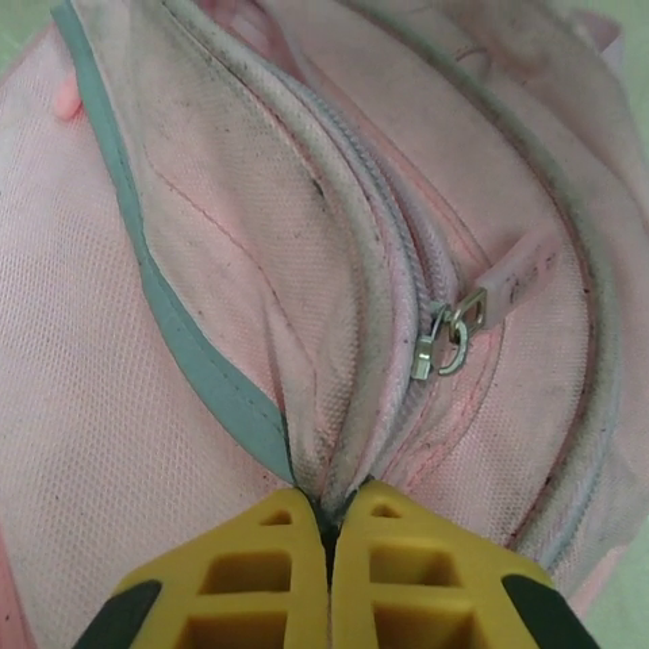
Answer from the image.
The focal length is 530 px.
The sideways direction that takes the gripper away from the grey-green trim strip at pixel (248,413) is right.
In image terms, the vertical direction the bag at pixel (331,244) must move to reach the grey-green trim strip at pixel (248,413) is down.
